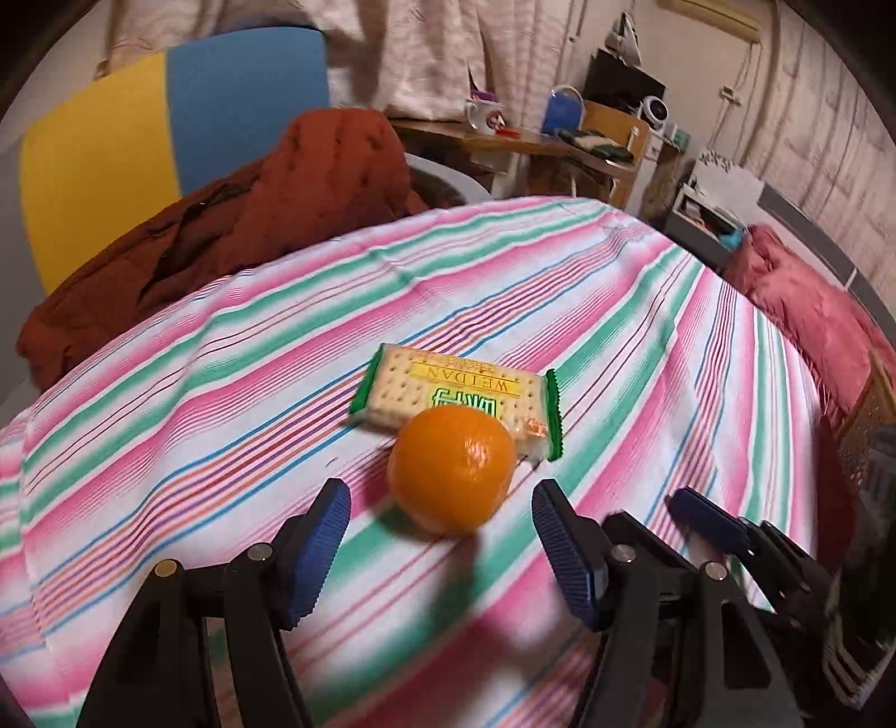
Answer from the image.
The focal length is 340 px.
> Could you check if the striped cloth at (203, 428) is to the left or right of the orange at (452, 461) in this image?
Left
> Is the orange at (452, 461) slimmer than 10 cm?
Yes
